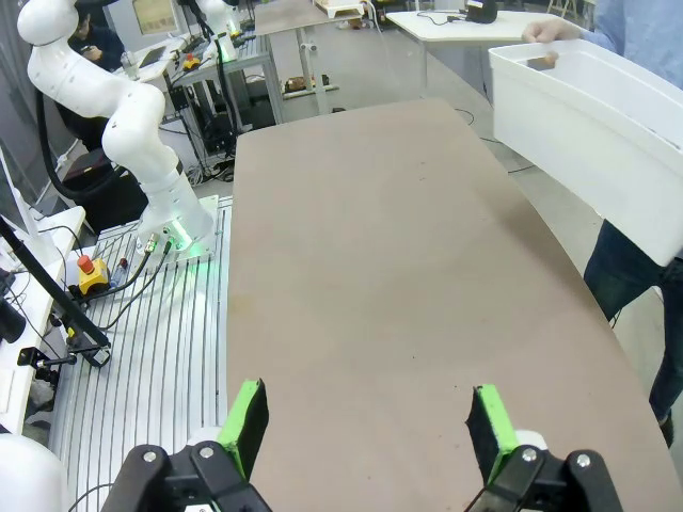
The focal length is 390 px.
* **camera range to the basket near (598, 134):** 1.3 feet
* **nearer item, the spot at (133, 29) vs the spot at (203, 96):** the spot at (203, 96)
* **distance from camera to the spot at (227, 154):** 8.6 feet
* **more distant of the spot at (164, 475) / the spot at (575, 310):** the spot at (575, 310)
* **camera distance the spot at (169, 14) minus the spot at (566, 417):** 6.2 feet
